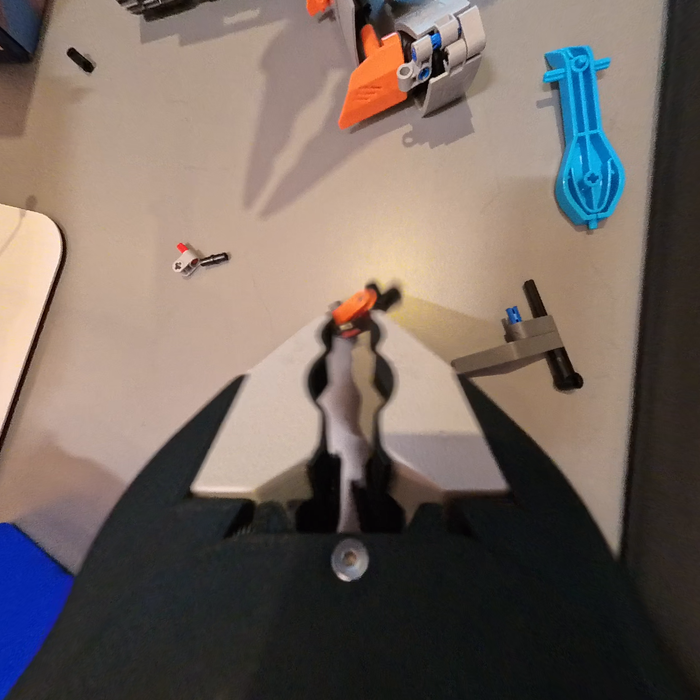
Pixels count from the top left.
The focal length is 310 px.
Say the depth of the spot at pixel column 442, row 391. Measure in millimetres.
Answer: 87 millimetres
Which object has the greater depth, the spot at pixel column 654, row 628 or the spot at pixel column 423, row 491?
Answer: the spot at pixel column 654, row 628
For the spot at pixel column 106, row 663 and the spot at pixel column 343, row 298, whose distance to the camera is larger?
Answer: the spot at pixel column 343, row 298
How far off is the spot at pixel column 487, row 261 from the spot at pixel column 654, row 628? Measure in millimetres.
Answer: 166 millimetres
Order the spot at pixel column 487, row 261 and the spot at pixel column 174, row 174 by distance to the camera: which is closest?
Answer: the spot at pixel column 487, row 261
